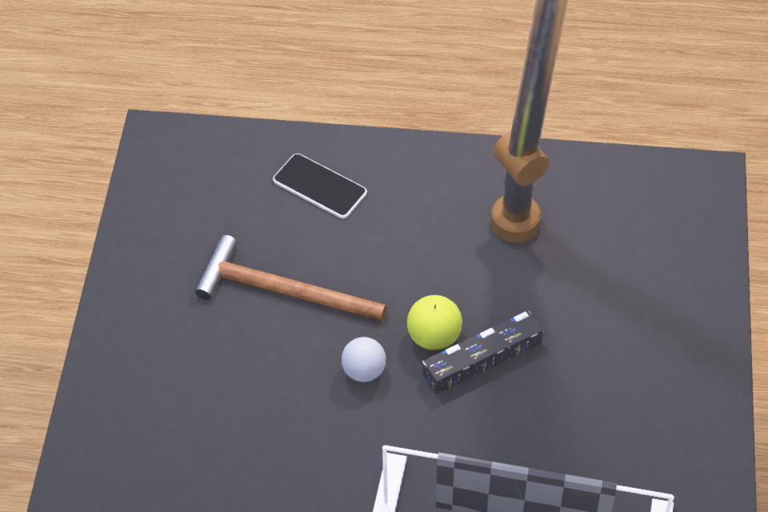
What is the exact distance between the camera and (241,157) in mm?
2803

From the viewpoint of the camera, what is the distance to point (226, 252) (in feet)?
8.723

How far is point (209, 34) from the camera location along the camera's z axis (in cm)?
394.5

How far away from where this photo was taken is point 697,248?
268.3cm

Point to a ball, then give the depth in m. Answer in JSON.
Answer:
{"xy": [363, 359], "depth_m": 2.493}

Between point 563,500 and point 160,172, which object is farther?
point 160,172

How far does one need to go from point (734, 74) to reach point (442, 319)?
159.3 cm

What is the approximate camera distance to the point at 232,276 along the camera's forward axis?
2638mm

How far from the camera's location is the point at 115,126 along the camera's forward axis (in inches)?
148.87

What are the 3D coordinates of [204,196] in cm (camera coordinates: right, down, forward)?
(-29.3, -9.7, 275.5)

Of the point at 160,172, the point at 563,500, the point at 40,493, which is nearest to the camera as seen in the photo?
the point at 563,500

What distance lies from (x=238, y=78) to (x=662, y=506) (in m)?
1.802

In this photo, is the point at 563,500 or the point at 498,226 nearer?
the point at 563,500

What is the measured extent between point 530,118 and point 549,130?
1295 millimetres

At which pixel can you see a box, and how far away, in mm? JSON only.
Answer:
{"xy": [482, 352], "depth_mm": 2527}

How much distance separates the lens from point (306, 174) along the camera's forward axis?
9.088ft

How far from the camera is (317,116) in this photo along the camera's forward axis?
3792 millimetres

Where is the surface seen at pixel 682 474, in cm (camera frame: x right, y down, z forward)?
(43.3, 31.6, 244.5)

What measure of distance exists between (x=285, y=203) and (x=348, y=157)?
0.460ft
